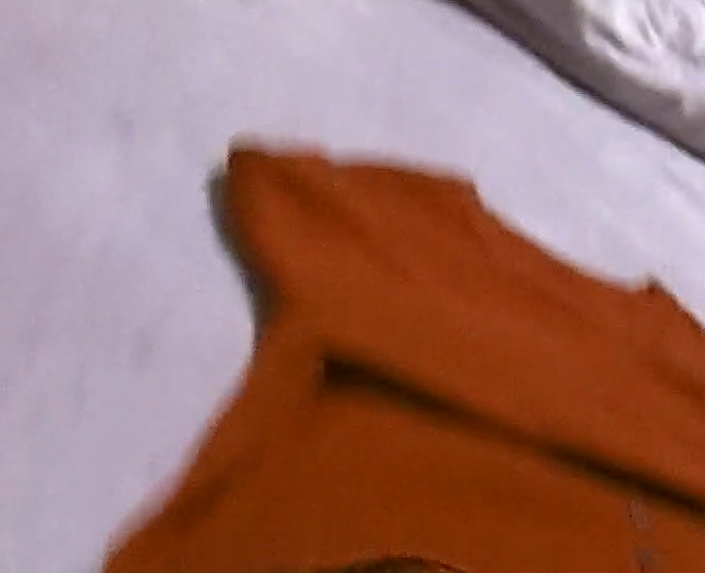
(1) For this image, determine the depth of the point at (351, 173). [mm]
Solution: 479
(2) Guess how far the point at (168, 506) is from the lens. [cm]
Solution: 25.1
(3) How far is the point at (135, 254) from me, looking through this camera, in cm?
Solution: 35.1
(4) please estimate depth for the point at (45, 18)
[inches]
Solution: 18.2
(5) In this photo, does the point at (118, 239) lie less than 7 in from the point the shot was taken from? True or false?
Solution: False.
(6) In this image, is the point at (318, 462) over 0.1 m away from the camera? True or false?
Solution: True.
